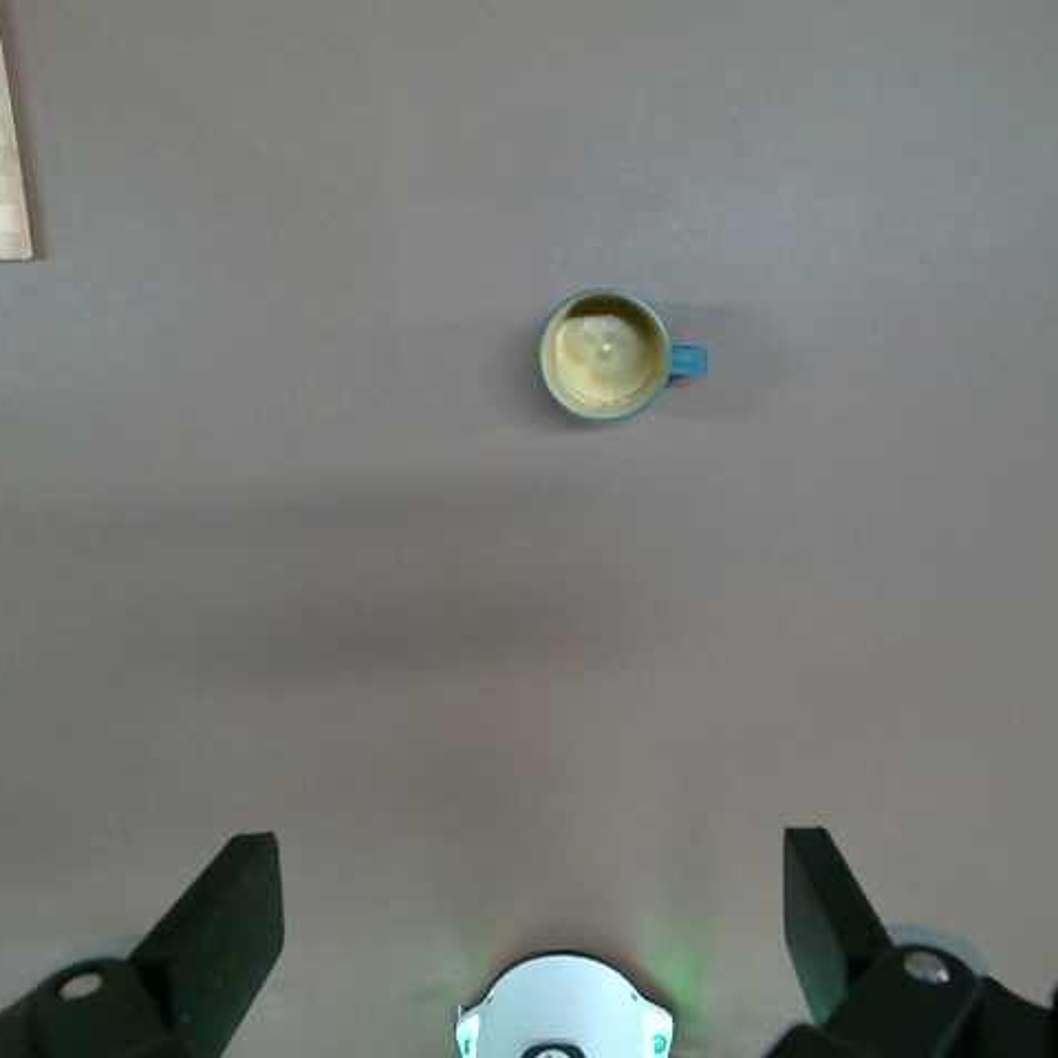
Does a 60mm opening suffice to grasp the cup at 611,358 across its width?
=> No
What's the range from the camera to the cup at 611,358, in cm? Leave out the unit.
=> 61.2
